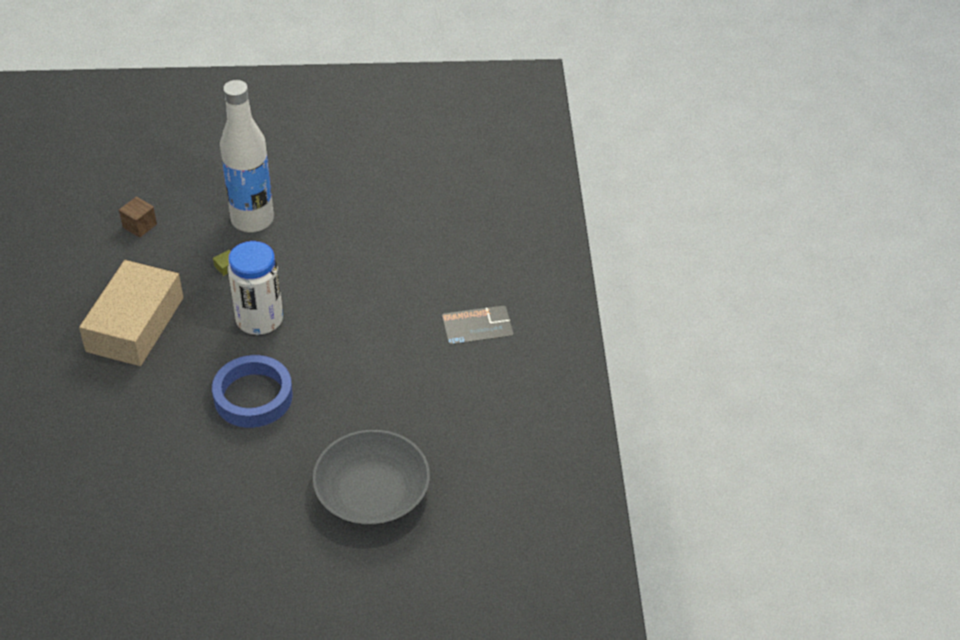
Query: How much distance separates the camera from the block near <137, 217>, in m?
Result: 2.09 m
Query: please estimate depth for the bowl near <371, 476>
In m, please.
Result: 1.84 m
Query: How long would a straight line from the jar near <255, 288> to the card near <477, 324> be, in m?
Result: 0.30 m
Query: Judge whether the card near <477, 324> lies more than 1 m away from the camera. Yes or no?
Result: yes
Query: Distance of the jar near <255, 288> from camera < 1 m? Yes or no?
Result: no
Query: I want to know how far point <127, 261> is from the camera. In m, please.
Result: 2.02 m
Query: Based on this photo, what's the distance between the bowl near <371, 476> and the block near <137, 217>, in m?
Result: 0.54 m
